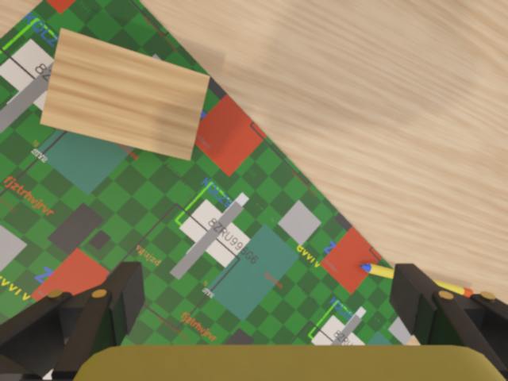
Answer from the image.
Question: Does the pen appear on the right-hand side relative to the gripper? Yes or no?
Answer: Yes.

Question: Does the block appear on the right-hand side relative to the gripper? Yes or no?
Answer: No.

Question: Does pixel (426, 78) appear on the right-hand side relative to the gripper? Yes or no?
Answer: Yes.

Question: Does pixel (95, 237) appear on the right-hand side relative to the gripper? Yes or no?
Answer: No.

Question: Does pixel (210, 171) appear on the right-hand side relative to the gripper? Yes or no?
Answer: No.

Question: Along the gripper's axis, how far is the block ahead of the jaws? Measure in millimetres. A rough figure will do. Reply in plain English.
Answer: The block is 82 mm ahead.

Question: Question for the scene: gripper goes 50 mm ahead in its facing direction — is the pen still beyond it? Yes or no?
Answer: Yes.

